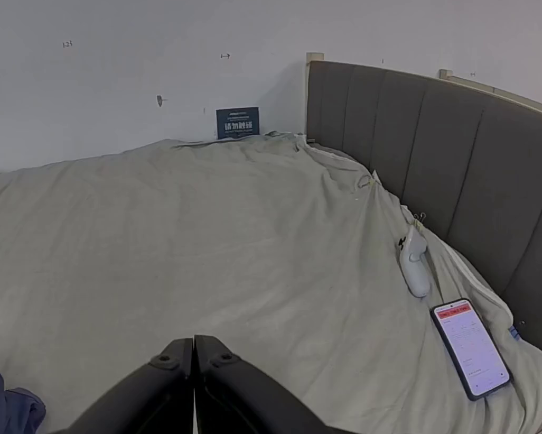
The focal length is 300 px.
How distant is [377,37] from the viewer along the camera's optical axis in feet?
3.902

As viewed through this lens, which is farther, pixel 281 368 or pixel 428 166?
pixel 428 166

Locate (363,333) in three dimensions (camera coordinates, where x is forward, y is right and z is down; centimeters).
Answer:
(39.9, 13.6, 16.1)

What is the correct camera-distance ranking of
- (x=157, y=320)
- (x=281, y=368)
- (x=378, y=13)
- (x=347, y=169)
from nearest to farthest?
(x=281, y=368)
(x=157, y=320)
(x=347, y=169)
(x=378, y=13)

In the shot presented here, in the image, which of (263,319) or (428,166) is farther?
(428,166)

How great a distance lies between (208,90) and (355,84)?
0.590 metres

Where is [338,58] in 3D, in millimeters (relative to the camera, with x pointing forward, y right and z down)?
(1190, 325, -676)

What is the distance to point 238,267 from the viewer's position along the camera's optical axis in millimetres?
499

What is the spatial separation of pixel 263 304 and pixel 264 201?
0.954ft

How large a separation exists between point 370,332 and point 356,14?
127.9 cm

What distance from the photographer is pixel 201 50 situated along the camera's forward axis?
1.015 meters

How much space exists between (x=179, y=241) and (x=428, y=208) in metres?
0.504

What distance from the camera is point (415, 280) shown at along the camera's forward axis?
1.530 ft

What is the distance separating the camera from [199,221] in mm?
608

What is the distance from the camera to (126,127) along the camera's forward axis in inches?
41.76

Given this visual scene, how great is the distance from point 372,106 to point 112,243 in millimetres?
700

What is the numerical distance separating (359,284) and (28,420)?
1.632 feet

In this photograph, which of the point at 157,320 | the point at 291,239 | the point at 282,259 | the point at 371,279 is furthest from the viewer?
the point at 291,239

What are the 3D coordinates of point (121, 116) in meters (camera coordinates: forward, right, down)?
(1.033, -0.575, -0.401)

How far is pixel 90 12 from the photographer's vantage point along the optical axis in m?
0.796

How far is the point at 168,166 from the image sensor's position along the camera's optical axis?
866 mm

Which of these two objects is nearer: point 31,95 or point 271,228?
point 271,228

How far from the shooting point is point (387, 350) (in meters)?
0.374
